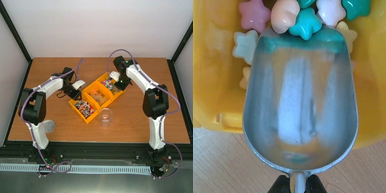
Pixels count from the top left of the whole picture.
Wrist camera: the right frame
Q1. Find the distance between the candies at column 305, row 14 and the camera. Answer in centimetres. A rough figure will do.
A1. 11 cm

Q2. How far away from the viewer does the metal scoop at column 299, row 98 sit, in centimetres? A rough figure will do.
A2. 10 cm

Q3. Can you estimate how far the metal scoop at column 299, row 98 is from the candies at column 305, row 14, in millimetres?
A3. 54 mm

